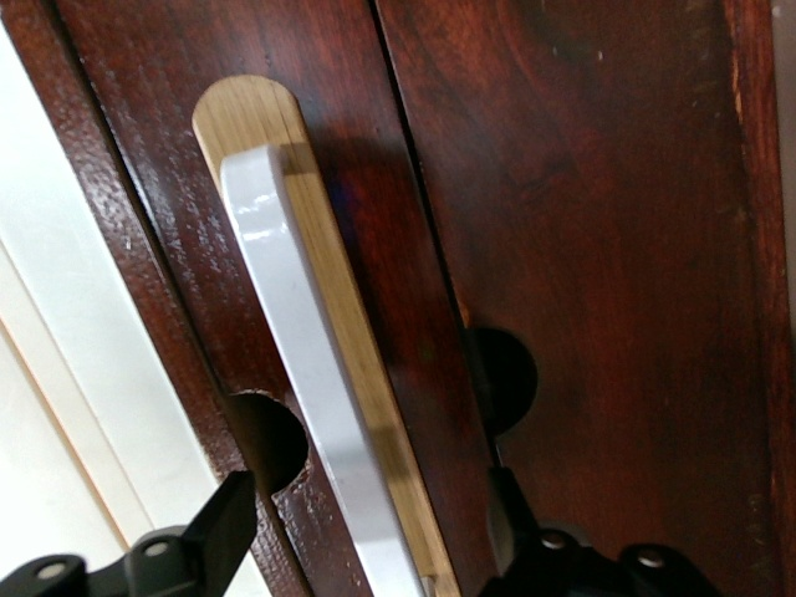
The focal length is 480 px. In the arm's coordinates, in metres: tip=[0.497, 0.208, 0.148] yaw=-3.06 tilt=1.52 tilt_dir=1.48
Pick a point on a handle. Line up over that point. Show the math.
Handle: at (311, 373)
Going straight down, the gripper lands at: (539, 408)
Offset right in the image ~ -0.037 m
Offset up in the image ~ 0.039 m
Image right, in the arm's axes = (cos(yaw), sin(yaw)) = (cos(-3.06), sin(-3.06)) = (-0.997, -0.082)
Image up, in the arm's axes = (-sin(yaw), cos(yaw)) = (0.082, -0.997)
Move = offset right * image right + offset up * image up = -0.037 * (-0.997, -0.082) + 0.039 * (0.082, -0.997) = (0.040, -0.036) m
Target = tip + move = (0.497, 0.208) + (0.040, -0.036) = (0.537, 0.172) m
Distance to move = sqrt(0.040**2 + (-0.036)**2) = 0.054 m
Already lined up (within 0.02 m)? 0.054 >= 0.02, so no
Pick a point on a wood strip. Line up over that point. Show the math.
Wood strip: at (255, 118)
Going straight down, the gripper lands at: (539, 408)
Offset right in the image ~ -0.109 m
Offset up in the image ~ 0.030 m
Image right, in the arm's axes = (cos(yaw), sin(yaw)) = (cos(-3.06), sin(-3.06)) = (-0.997, -0.082)
Image up, in the arm's axes = (-sin(yaw), cos(yaw)) = (0.082, -0.997)
Move = offset right * image right + offset up * image up = -0.109 * (-0.997, -0.082) + 0.030 * (0.082, -0.997) = (0.111, -0.021) m
Target = tip + move = (0.497, 0.208) + (0.111, -0.021) = (0.608, 0.187) m
Distance to move = sqrt(0.111**2 + (-0.021)**2) = 0.113 m
Already lined up (within 0.02 m)? 0.113 >= 0.02, so no
